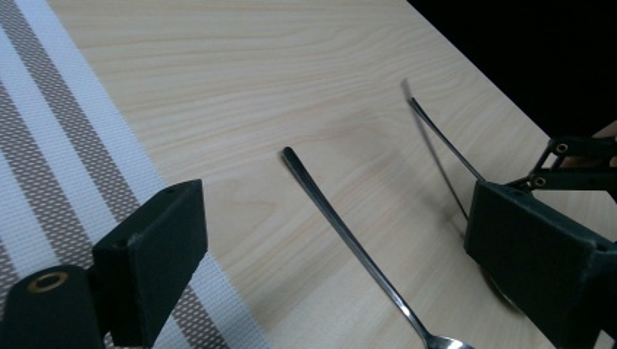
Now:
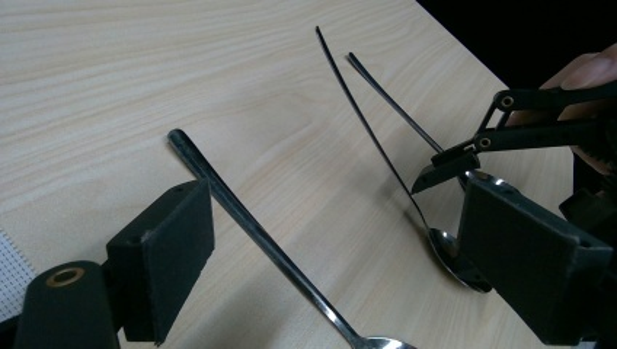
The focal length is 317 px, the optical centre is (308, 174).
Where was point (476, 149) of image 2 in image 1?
[531, 186]
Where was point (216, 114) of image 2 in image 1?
[312, 138]
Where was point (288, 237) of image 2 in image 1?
[371, 243]
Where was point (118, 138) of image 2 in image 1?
[247, 150]
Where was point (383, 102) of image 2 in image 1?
[440, 141]
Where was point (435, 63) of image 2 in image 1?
[484, 111]
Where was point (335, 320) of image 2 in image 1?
[409, 315]
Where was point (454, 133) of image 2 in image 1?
[503, 174]
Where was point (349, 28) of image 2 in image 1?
[410, 76]
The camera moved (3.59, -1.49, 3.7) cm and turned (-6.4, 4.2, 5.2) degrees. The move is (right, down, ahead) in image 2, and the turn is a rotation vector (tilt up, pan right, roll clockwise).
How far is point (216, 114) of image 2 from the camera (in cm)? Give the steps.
In image 1: (312, 138)
Lens distortion: small
Corrected for the turn = (312, 138) rotated by (6.4, -4.2, -5.2) degrees = (284, 102)
Disparity in x = 284 - 216 = 68 px
Pixels from centre = 284 - 308 = -24 px
Depth = (focal length * move right - pixels from centre * move ahead) / disparity = (317 * 3.59 - (-24) * 3.7) / 68 = (1138.03 - (-88.8)) / 68 = 1226.83 / 68 = 18.0 cm
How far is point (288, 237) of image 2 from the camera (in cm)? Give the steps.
In image 1: (371, 243)
Lens distortion: small
Corrected for the turn = (371, 243) rotated by (6.4, -4.2, -5.2) degrees = (351, 201)
Disparity in x = 351 - 288 = 63 px
Pixels from centre = 351 - 308 = 43 px
Depth = (focal length * move right - pixels from centre * move ahead) / disparity = (317 * 3.59 - 43 * 3.7) / 63 = (1138.03 - 159.1) / 63 = 978.93 / 63 = 15.5 cm
